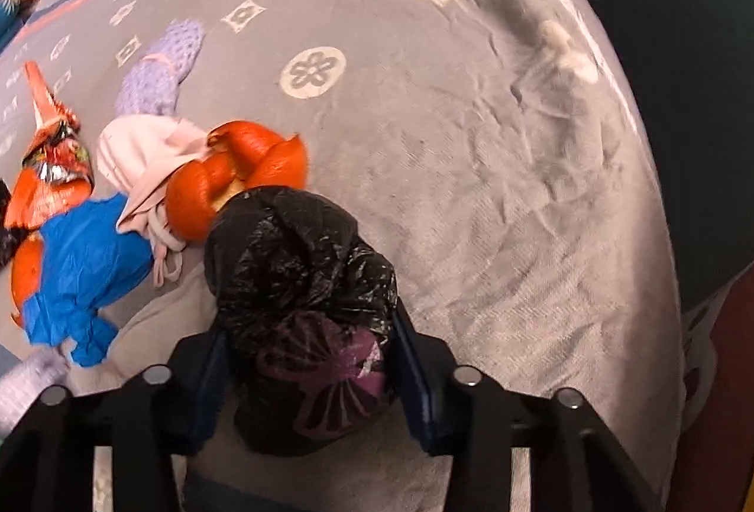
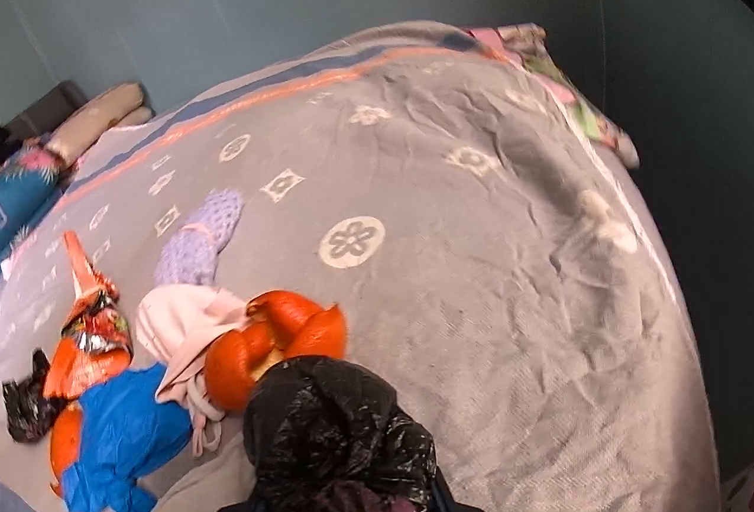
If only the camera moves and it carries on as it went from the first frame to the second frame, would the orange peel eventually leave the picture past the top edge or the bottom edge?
The bottom edge.
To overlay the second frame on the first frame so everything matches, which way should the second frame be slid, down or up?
Up.
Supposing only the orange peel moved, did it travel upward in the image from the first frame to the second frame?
No.
